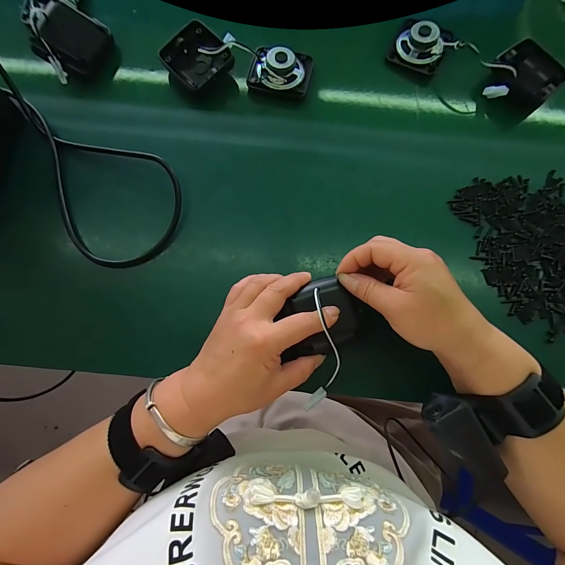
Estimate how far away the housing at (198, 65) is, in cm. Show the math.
Opposite edges: (169, 40), (215, 86)
Physical size ≈ 7.6 cm
Size in pixels = sqrt((215 - 169)^2 + (86 - 40)^2) = 65 px
Focal length ≈ 300 px
Distance = focal length * physical size / size in pixels = 300 * 7.6 / 65 = 35.1 cm
